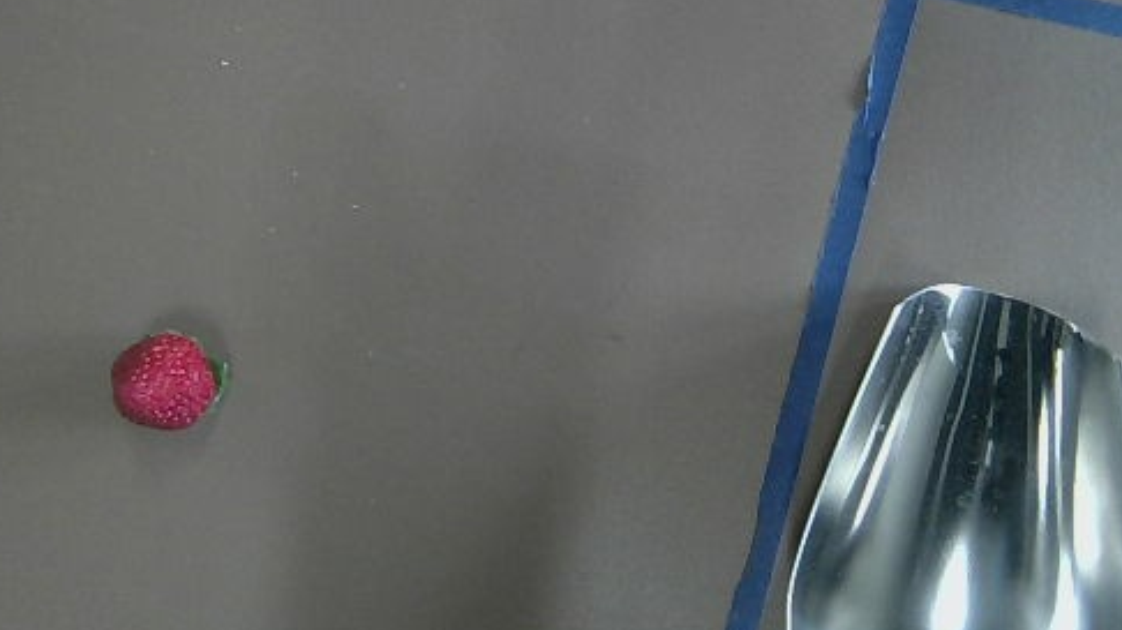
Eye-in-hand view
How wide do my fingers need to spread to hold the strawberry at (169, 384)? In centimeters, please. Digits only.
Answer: 3
